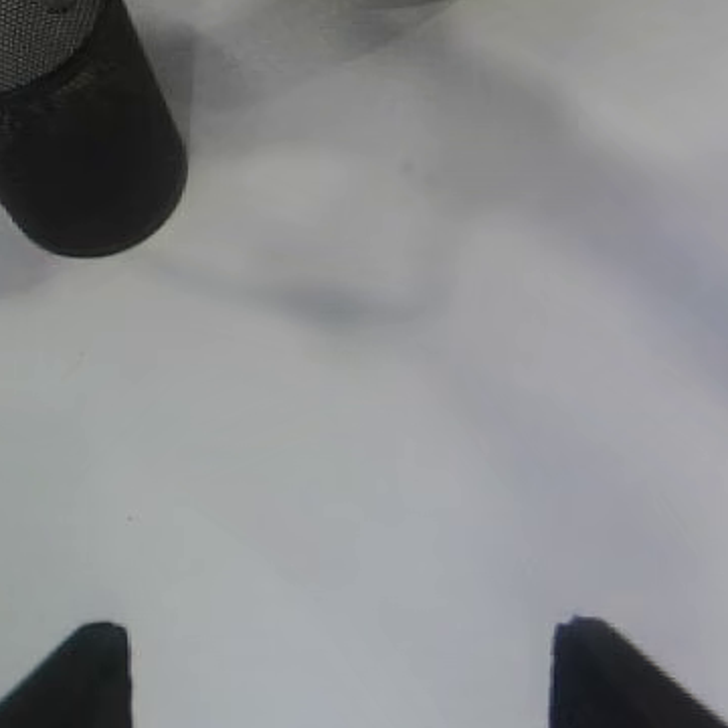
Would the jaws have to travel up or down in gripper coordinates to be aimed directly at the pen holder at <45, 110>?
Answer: Up
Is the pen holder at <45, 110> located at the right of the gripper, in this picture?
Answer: No
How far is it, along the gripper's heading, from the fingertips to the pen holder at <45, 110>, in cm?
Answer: About 24.0 cm
